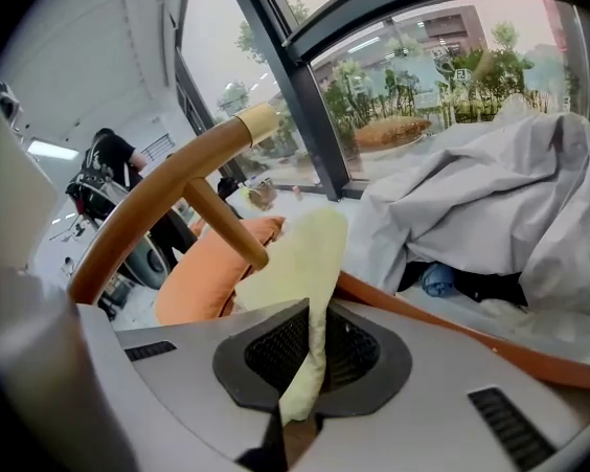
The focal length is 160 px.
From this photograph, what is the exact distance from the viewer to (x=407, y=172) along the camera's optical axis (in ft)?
1.280

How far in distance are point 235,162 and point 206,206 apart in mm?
2139

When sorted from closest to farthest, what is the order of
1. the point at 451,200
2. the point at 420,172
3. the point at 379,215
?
1. the point at 451,200
2. the point at 420,172
3. the point at 379,215

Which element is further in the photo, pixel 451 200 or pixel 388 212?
pixel 388 212

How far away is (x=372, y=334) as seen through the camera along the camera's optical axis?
0.194 feet

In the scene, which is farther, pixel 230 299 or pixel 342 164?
pixel 342 164

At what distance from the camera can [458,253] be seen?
18.7 centimetres

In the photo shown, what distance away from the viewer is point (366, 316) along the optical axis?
2.89 inches

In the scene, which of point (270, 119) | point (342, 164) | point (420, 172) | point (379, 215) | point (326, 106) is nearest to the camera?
point (270, 119)

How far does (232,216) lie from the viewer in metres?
0.120

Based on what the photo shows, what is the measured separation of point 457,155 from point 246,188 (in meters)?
1.102

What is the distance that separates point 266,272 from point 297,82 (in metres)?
0.671

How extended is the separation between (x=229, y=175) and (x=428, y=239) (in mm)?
2327

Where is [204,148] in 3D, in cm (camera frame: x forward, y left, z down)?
(9.2, 6.3, -5.8)

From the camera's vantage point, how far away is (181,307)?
0.395 metres

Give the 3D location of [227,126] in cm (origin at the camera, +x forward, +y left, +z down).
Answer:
(9.6, 5.1, -7.8)

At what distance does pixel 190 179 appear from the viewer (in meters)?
0.093

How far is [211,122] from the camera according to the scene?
1.566 metres

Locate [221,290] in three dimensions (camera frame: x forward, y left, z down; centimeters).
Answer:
(40.6, 19.9, 14.7)

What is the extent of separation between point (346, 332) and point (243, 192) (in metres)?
1.133

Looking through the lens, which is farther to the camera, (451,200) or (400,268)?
(400,268)

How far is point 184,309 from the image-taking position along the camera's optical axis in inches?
15.23

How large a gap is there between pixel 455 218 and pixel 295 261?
0.997ft
